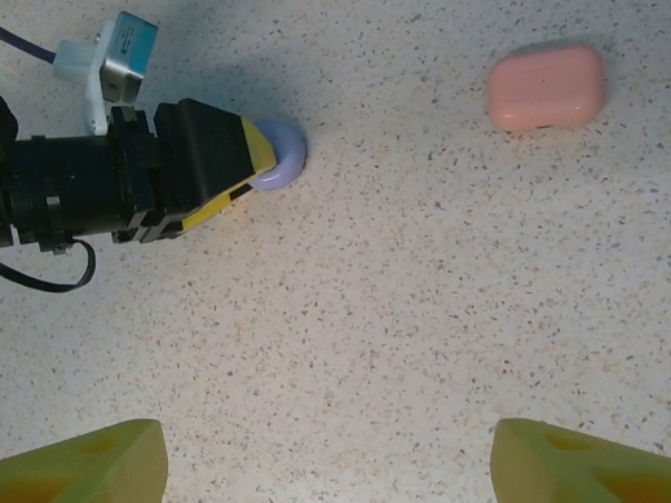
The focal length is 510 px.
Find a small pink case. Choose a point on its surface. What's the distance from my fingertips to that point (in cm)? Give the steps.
Where the fingertips would meet: at (327, 444), depth ~ 9.3 cm
Small pink case: at (543, 88), depth ~ 27.3 cm
Ahead = object depth - fingertip depth = 27.3 - 9.3 = 18.0 cm
Right of the fingertips ~ 12.0 cm
Down from the fingertips ~ -12.6 cm
Straight-line distance = sqrt(ahead**2 + right**2 + down**2) = sqrt(18.0**2 + 12.0**2 + (-12.6)**2) = 25.0 cm
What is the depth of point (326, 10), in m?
0.36
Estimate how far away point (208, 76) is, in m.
0.40
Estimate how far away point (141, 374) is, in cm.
38.5
